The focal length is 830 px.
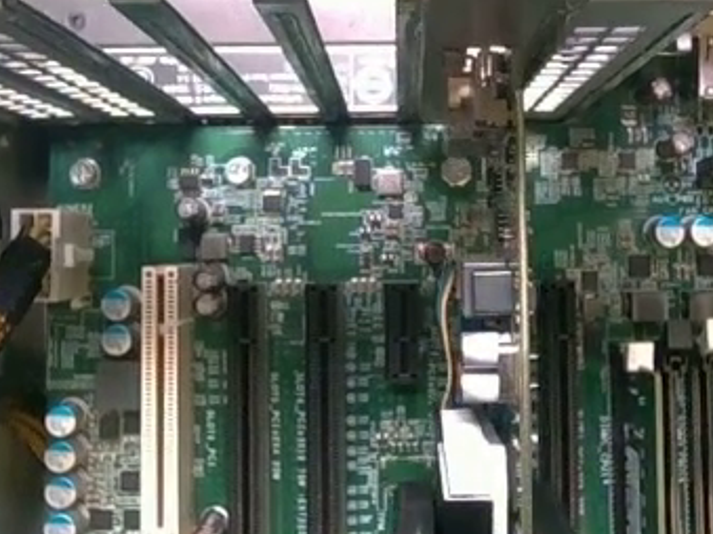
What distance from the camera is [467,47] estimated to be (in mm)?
145

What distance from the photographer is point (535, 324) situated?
0.724ft

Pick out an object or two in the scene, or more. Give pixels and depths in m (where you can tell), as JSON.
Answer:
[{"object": "gpu", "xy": [484, 307]}, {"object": "motherboard", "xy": [352, 213], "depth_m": 0.225}]

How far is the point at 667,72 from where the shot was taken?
0.697ft

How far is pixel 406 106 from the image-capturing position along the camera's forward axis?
20.5cm

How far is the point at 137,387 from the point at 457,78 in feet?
0.390

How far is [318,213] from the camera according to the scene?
0.738ft

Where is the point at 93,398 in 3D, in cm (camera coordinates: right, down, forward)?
(-6.9, 3.4, 22.7)

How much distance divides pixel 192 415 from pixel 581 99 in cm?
12.9

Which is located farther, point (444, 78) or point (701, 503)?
point (701, 503)

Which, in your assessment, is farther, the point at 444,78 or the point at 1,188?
the point at 1,188

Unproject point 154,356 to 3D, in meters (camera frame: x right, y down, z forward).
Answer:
(-0.050, 0.022, 0.214)

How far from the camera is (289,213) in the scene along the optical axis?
0.225 meters

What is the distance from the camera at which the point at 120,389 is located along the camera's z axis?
0.225 meters

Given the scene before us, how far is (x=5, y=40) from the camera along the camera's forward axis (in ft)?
0.453

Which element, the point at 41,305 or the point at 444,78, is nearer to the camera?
the point at 444,78

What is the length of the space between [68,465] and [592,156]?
6.28 inches
